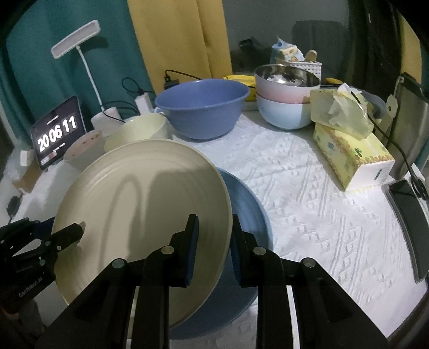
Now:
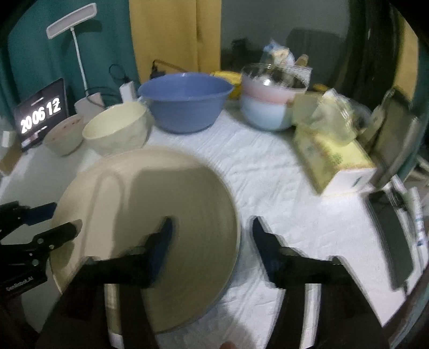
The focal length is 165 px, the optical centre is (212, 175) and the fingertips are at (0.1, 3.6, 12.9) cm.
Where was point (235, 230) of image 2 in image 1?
[265, 233]
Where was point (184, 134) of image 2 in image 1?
[205, 141]
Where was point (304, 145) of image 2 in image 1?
[324, 141]
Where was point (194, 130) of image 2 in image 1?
[215, 136]
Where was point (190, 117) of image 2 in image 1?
[209, 123]
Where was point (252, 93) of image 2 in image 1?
[268, 94]
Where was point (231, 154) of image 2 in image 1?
[254, 157]
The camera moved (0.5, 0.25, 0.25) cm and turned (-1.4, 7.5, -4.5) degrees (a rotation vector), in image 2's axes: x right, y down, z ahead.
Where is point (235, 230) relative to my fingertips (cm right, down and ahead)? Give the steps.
Match in image 1: (265, 233)
Lens distortion: small
With the camera's turn undone = (265, 233) rotated by (1.4, -7.5, 4.5) degrees = (237, 230)
Shift in x = 237 − 235 = 2 px, too small to triangulate
Depth ≈ 13.5 cm
Right of the camera ≈ 1.9 cm
Down from the camera ≈ 4.7 cm
Offset = (right, down, depth) − fingertips = (1.9, 4.7, 13.5) − (0.1, 3.6, 12.9) = (1.8, 1.1, 0.6) cm
Between the fingers? maybe
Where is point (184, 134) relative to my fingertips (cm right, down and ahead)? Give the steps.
Match in image 1: (205, 141)
Lens distortion: small
With the camera's turn undone = (205, 141) rotated by (1.4, -7.5, 4.5) degrees = (186, 135)
Shift in x = 186 − 184 = 2 px, too small to triangulate
Depth ≈ 29.2 cm
Right of the camera ≈ -5.1 cm
Down from the camera ≈ -7.5 cm
Offset = (right, down, depth) − fingertips = (-5.1, -7.5, 29.2) − (0.1, 3.6, 12.9) = (-5.2, -11.1, 16.3) cm
Between the fingers? no
